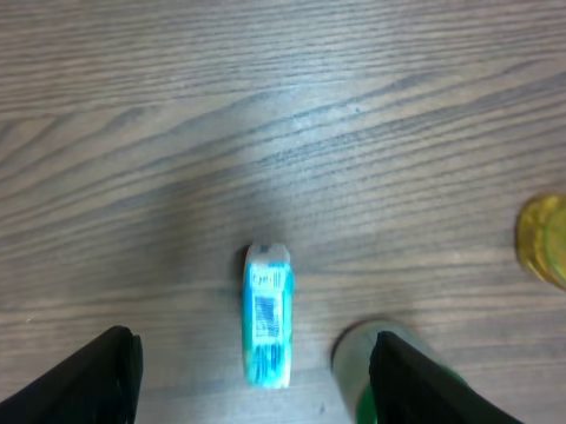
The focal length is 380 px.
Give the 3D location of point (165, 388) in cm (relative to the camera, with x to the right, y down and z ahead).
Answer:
(-8.3, 12.4, 26.3)

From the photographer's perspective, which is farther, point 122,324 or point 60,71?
point 122,324

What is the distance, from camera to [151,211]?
0.809ft

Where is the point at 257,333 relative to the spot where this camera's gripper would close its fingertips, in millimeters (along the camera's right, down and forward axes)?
(-6, 34, 118)

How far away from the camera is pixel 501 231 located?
273 millimetres

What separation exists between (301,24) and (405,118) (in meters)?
0.090

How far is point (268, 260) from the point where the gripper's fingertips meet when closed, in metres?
0.113

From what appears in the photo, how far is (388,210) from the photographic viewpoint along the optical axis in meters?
0.263

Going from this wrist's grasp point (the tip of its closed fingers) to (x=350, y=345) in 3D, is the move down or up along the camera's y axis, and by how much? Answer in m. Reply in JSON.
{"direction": "down", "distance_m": 0.053}

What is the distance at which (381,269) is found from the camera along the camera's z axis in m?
0.268

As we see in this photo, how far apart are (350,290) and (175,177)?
0.141 m

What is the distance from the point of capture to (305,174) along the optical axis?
0.254 meters

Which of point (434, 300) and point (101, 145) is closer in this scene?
point (101, 145)

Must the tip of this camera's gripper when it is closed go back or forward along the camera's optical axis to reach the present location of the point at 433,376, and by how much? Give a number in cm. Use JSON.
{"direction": "back", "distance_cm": 2.3}

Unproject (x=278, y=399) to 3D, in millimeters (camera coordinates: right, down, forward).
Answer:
(-3, 134, 273)

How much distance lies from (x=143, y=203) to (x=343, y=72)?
0.155 metres

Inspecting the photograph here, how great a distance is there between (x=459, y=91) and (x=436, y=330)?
16.3 cm

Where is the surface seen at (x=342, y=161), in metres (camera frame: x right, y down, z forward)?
(0.038, -0.033, 0.255)

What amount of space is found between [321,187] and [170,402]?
0.184 m

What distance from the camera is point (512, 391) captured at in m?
0.289

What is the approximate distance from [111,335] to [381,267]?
0.212 m

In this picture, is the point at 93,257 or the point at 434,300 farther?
the point at 434,300

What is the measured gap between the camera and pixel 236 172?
0.818 feet

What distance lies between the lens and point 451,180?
26.4 cm

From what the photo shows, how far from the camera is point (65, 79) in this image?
0.231m
